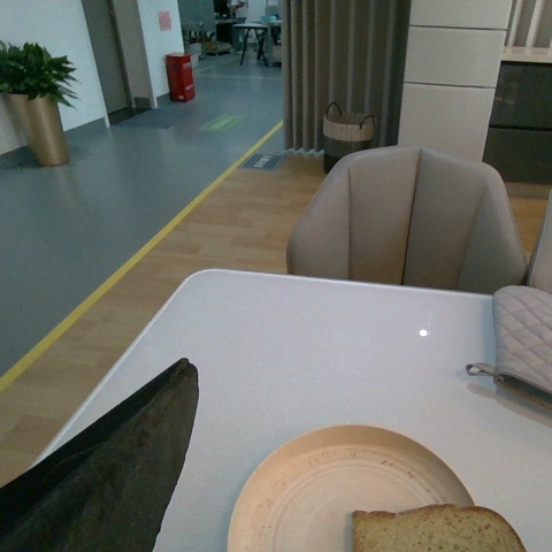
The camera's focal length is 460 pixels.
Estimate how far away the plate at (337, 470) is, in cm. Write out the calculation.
True span ≈ 20.1 cm
Edge pixels: (229, 528), (431, 453)
Apparent span = √((431 - 229)² + (528 - 453)²) = 215 px
Depth = focal length · true span / apparent span = 460 · 20.1 / 215 = 43.0 cm
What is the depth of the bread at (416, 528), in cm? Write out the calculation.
True span ≈ 13.0 cm
Edge pixels: (353, 528), (512, 528)
Apparent span = 512 - 353 = 159 px
Depth = focal length · true span / apparent span = 460 · 13.0 / 159 = 37.6 cm
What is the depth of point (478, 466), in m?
0.478
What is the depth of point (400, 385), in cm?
58.5
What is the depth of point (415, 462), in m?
0.460
